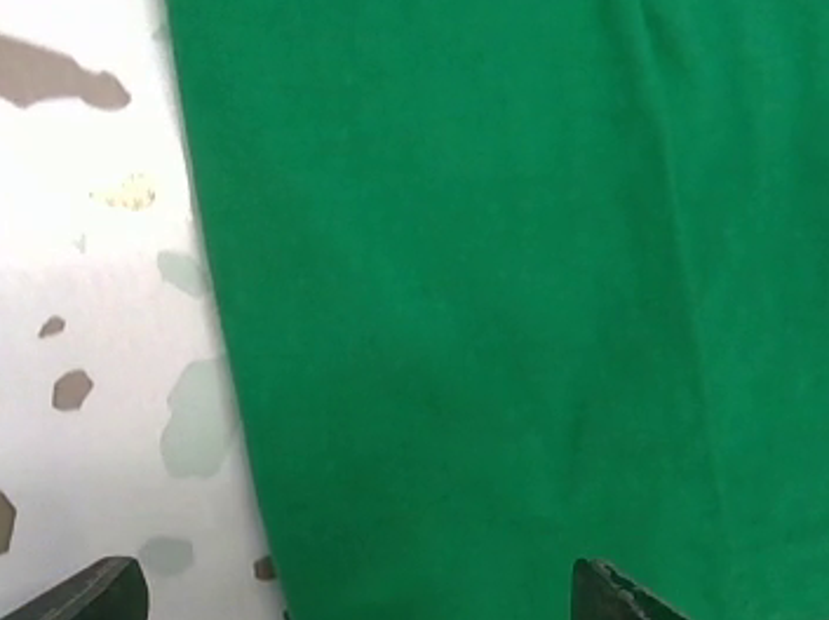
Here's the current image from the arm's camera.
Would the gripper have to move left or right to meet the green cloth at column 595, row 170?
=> right
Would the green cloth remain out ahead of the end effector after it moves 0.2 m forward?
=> nope
